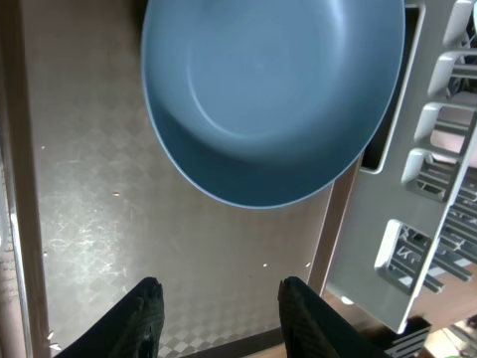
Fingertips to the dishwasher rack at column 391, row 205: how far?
0.268 m.
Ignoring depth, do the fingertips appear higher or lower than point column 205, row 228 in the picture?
Lower.
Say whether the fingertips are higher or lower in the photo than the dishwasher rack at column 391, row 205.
Lower.
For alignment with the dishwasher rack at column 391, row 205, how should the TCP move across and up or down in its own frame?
Right 0.165 m / down 0.084 m.
